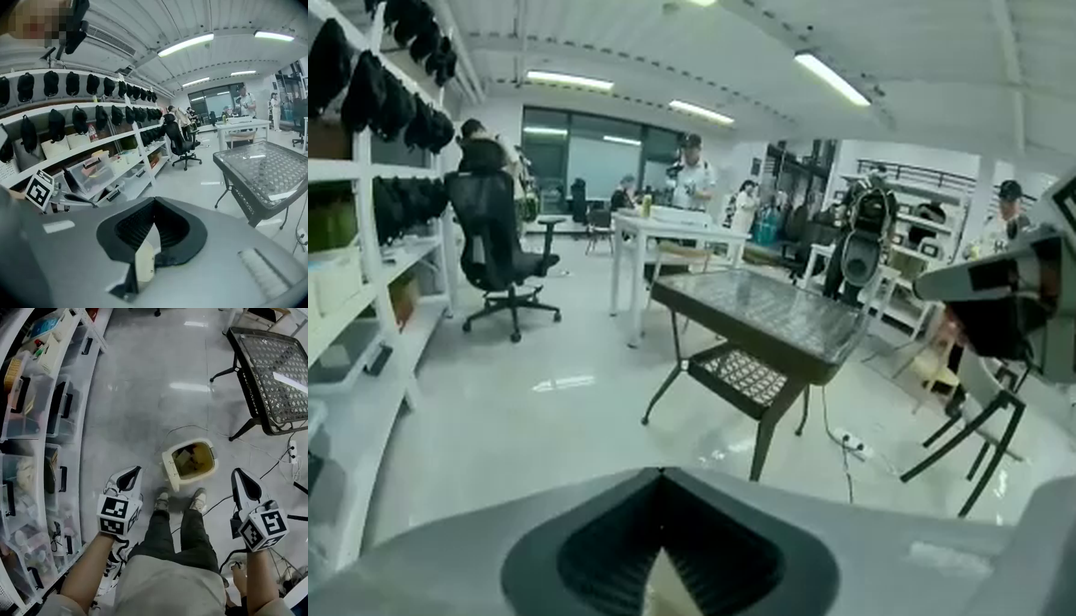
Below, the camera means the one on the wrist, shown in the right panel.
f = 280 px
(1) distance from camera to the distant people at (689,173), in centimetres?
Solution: About 234.6 cm.
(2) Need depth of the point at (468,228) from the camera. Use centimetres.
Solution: 123.8 cm.
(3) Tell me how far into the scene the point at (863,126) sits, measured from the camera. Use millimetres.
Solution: It's roughly 3532 mm from the lens.
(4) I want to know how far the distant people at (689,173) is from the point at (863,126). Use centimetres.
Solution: Close to 325.9 cm.
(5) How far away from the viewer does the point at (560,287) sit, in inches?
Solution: It's roughly 95.6 in from the lens.
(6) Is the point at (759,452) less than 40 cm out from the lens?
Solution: no
